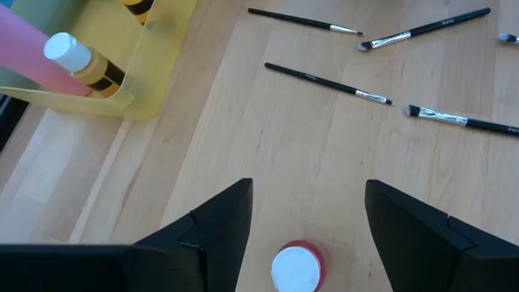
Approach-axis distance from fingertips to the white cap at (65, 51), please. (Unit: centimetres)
15.3
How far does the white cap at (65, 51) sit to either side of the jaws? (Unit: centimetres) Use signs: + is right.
-19.5
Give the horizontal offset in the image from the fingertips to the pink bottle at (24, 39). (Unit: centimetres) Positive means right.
-26.0
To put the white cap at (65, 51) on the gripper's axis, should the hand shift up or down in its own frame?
up
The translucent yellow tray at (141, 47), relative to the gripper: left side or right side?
left
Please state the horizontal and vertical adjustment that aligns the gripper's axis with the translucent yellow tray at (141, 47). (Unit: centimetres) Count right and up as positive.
[-14.9, 4.8]
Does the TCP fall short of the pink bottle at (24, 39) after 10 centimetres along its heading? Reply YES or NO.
YES
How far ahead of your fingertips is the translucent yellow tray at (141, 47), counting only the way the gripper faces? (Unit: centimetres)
19.2
